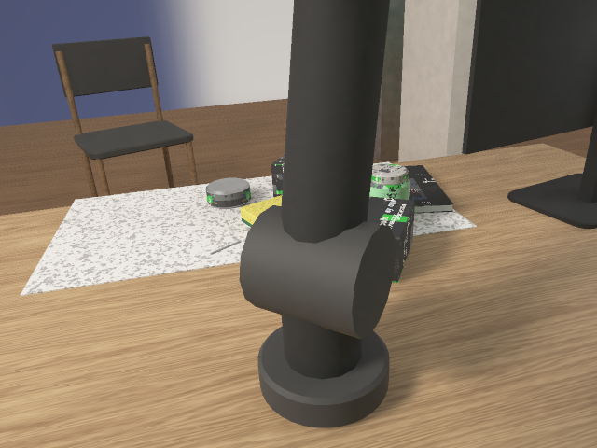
Operator: Please tell me the depth of the can located at [228, 193] as seen from the camera. Report lengths in mm. Roughly is fine.
Robot: 871 millimetres
Operator: Please tell me the depth of the spot at [304, 333] as seen from the camera. Report lengths in mm. Roughly is fine.
Robot: 410 millimetres
Operator: Please tell me the depth of the spot at [427, 192] as seen from the camera. Report lengths in mm. Roughly is fine.
Robot: 874 millimetres
Operator: Please tell me the depth of the spot at [423, 207] as seen from the camera. Report lengths in mm. Roughly is fine.
Robot: 823 millimetres
Operator: Please tell me the depth of the spot at [92, 220] as seen from the camera. Report lengths in mm. Roughly is fine.
Robot: 869 millimetres
Operator: Please tell me the depth of the spot at [309, 414] as seen from the camera. Report lengths in mm. Roughly is fine.
Robot: 411 millimetres
Operator: In terms of distance from the camera, by what margin does the spot at [535, 136] exceed the spot at [352, 196]? Report lengths in mm. Roughly is fine.
Robot: 349 millimetres
Operator: What's the straight distance from the spot at [423, 207] over to the can located at [228, 193]? Report lengths in mm. Roughly is fine.
Robot: 354 millimetres
